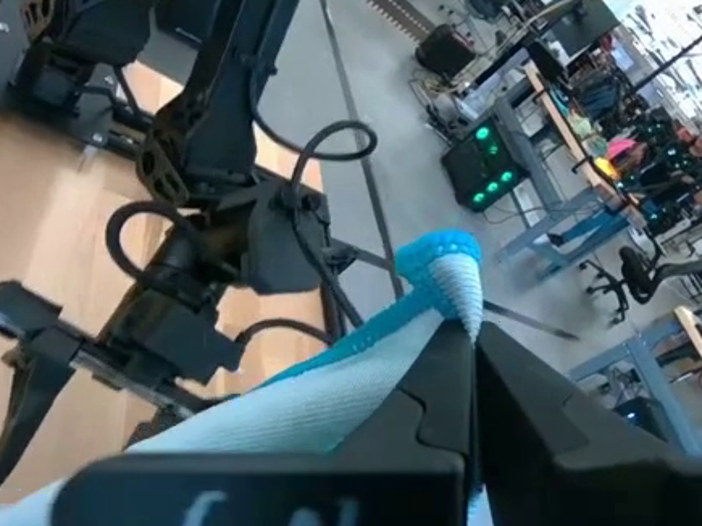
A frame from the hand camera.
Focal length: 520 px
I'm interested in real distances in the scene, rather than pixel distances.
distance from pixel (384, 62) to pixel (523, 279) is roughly 1.95 metres
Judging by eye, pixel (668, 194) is 3.45 metres from the camera.
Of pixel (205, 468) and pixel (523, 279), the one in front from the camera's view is pixel (205, 468).
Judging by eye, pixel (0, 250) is 0.48 metres from the camera.
